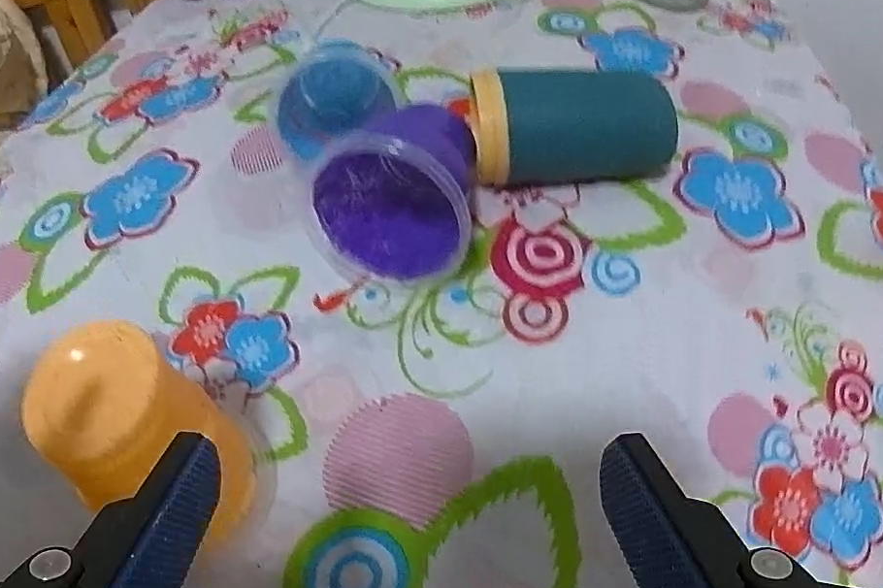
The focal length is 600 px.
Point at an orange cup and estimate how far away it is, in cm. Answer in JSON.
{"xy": [103, 407], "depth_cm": 16.2}
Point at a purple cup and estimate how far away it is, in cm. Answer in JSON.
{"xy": [394, 183], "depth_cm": 32.2}
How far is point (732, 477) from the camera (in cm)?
20.3
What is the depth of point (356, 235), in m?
0.296
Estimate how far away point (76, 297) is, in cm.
31.0
